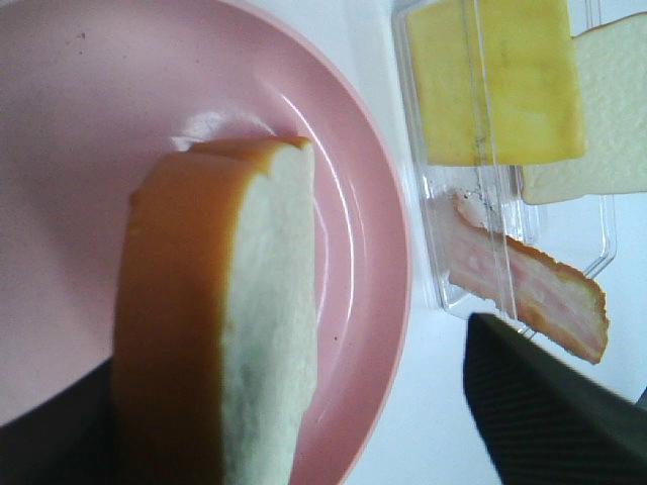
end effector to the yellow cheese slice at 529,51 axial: 0.121 m
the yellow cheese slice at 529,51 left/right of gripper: right
